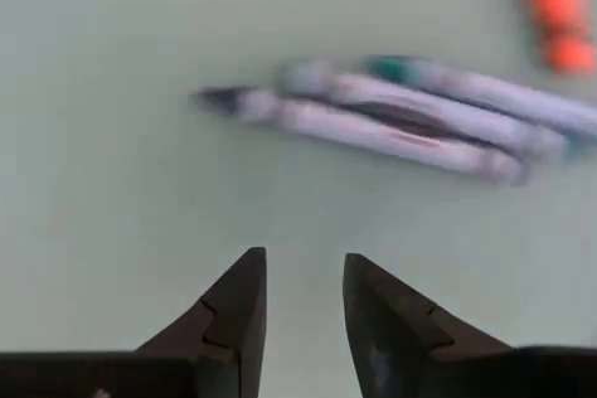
**Question:** Going by the picture from the wrist, should the gripper shift up or shift down to point at the orange crayon at (557, 19)? Reply in plain English.
**Answer:** It has to go up to point at the orange crayon at (557, 19).

**Question:** The orange crayon at (557, 19), left or right of the fingertips, and how much? Reply in plain English.
**Answer:** Something like 7.1 centimeters to the right.

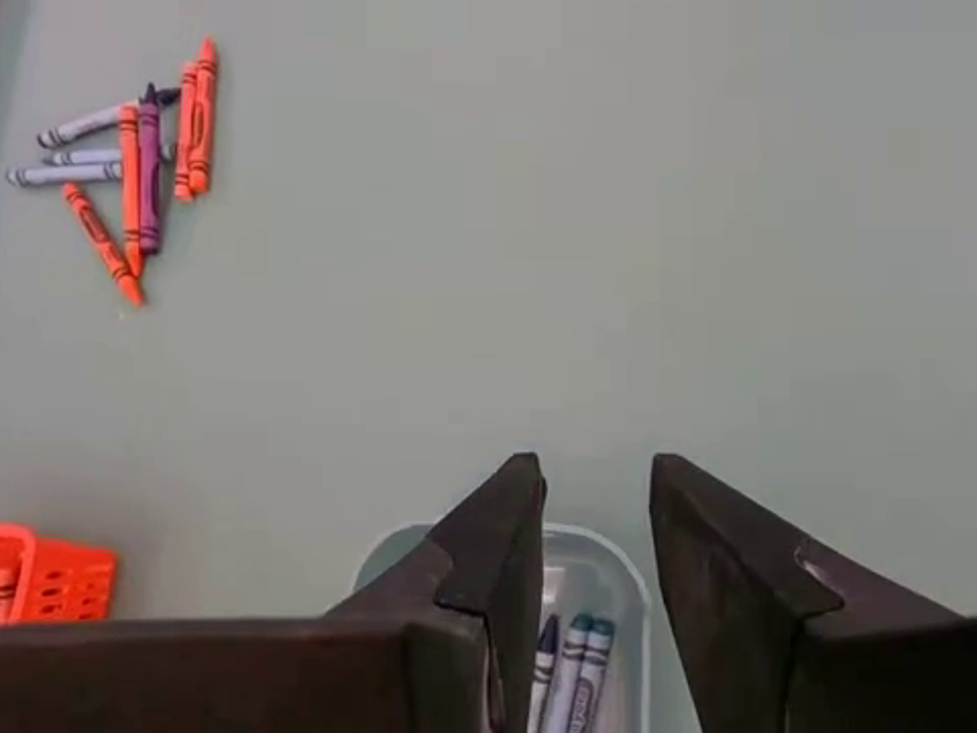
**Question:** Going by the picture from the wrist, should the gripper shift up or shift down to point at the pale blue tray at (593, 603)? Reply in plain English.
**Answer:** It has to go down to point at the pale blue tray at (593, 603).

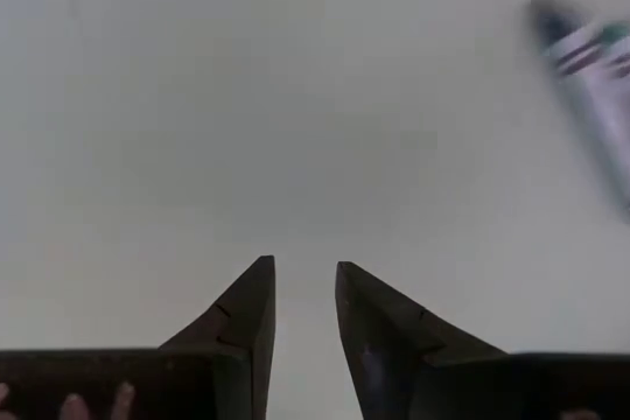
**Question:** Going by the picture from the wrist, should the gripper shift up or shift down to point at the crayons at (606, 70)? Reply in plain English.
**Answer:** It has to go up to point at the crayons at (606, 70).

